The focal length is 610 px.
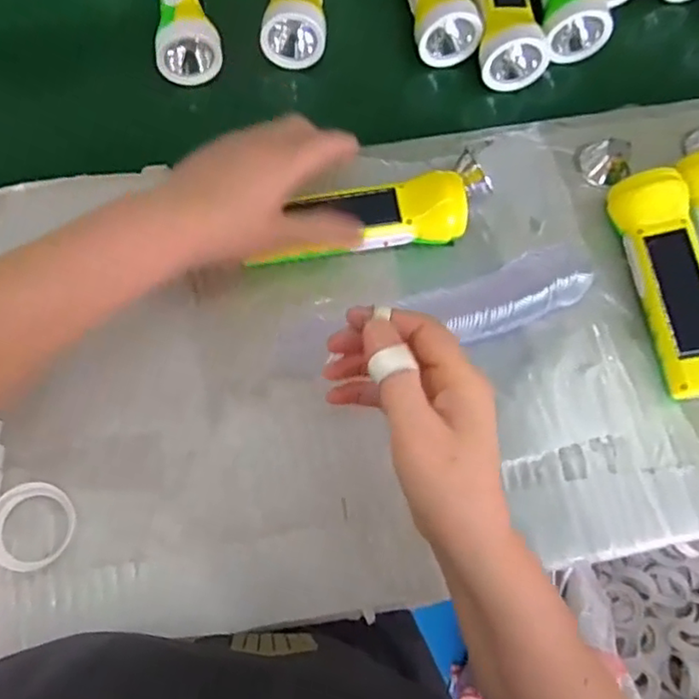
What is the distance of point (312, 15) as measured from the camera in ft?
1.587

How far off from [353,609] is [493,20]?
1.479 feet

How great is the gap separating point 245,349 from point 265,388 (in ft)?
0.104

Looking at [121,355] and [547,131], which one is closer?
[121,355]

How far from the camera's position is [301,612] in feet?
1.239

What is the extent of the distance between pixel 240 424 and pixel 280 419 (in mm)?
27

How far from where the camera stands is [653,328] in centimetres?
45.8

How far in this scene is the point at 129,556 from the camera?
0.375 metres

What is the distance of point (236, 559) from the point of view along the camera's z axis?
1.246 feet

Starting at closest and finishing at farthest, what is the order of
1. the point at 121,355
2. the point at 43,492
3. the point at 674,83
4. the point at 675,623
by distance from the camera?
1. the point at 43,492
2. the point at 121,355
3. the point at 674,83
4. the point at 675,623

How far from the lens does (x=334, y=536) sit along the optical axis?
39.7 centimetres

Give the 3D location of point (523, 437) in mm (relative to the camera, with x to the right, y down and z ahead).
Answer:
(117, 61, 439)

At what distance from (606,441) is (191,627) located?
30.1 cm

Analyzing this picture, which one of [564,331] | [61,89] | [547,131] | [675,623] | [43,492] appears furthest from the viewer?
[675,623]

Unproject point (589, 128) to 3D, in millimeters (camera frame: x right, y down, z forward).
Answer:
(191, -179, 524)

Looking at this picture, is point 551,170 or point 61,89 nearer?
point 551,170

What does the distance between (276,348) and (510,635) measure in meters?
0.225

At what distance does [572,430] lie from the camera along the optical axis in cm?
44.6

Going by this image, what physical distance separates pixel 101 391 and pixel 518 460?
0.290 m

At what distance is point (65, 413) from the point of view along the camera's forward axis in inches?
15.70

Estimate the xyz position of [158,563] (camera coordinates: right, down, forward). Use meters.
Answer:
(-0.121, 0.134, 0.375)

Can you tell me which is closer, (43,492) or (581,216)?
(43,492)

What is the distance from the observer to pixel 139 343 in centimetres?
42.2
